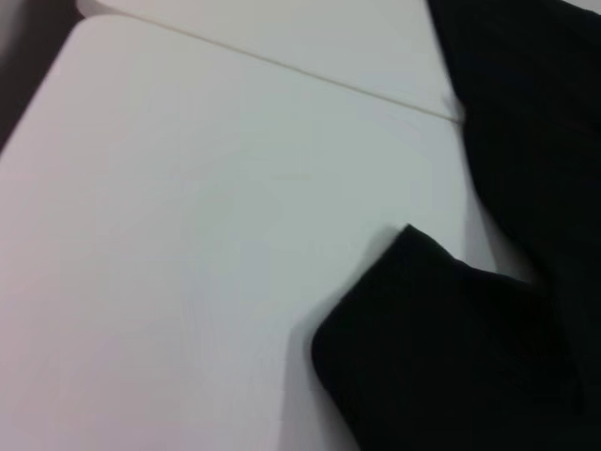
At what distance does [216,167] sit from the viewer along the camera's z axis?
0.293m

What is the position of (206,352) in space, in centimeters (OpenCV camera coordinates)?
(-3.5, 4.9, 22.6)

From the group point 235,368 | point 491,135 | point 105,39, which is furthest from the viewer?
point 491,135

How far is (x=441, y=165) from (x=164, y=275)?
0.199 m

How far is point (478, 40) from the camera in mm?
477

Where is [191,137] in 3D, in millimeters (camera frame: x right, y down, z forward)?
(-54, -48, 301)

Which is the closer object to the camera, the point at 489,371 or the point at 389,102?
the point at 489,371

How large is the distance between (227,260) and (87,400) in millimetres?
84

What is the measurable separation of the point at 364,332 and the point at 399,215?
85 mm

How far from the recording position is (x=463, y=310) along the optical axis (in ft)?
0.937

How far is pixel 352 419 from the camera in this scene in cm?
22.7

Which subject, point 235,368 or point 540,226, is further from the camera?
point 540,226

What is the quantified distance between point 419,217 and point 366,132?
6.8cm

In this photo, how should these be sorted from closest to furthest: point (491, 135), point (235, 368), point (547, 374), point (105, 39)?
point (235, 368)
point (547, 374)
point (105, 39)
point (491, 135)

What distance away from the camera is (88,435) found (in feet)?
0.633

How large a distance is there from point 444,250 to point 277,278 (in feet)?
0.334

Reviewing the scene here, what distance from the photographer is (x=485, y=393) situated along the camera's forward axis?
25.8 cm

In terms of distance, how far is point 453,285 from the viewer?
0.294 meters

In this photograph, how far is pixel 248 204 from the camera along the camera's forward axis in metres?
0.284

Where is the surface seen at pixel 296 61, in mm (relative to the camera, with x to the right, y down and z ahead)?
(2, -110, 377)

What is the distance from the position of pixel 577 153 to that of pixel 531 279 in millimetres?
147

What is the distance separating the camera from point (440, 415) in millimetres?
243
